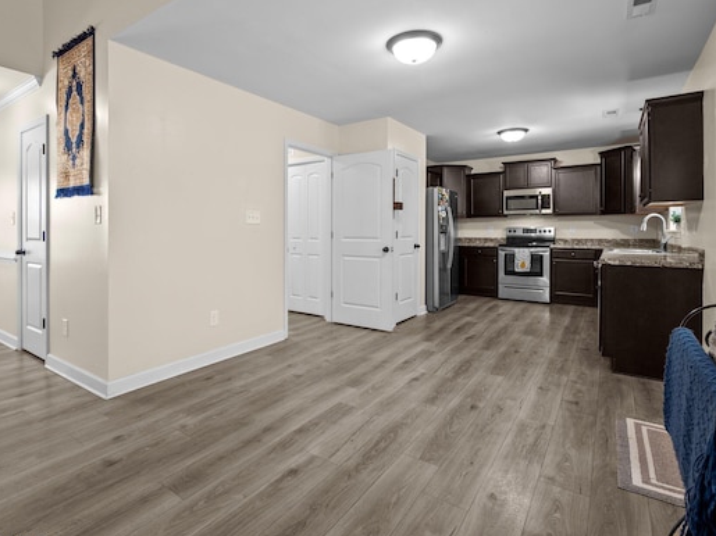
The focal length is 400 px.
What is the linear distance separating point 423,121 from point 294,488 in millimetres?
4266

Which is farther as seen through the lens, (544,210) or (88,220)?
(544,210)

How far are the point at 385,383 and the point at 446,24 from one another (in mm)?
2560

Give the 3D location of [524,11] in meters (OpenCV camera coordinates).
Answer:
(1.03, -1.59, 2.39)

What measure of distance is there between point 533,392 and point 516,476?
109 cm

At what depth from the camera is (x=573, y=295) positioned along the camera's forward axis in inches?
246

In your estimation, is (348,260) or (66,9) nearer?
(66,9)

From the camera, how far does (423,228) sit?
5512mm

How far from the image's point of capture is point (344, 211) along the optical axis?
484 cm

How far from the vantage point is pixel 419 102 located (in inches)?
161

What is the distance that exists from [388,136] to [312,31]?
2139 mm

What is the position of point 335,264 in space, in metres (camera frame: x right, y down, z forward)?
(-0.28, -0.06, 4.99)

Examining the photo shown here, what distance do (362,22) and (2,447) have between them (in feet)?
10.6

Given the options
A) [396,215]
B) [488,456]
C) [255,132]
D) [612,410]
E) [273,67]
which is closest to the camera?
[488,456]

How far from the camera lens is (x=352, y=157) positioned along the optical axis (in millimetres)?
4718

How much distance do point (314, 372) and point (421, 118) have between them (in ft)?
10.6

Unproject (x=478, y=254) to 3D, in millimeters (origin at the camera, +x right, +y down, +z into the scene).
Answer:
(2107, -256, 7008)

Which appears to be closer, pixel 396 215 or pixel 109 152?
pixel 109 152

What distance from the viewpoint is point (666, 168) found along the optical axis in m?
3.05

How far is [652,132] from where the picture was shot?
307 cm

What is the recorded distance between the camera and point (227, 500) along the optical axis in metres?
1.77

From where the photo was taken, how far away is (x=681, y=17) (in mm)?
2490

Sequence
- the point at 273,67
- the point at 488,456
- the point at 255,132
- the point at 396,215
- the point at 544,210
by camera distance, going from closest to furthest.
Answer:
1. the point at 488,456
2. the point at 273,67
3. the point at 255,132
4. the point at 396,215
5. the point at 544,210
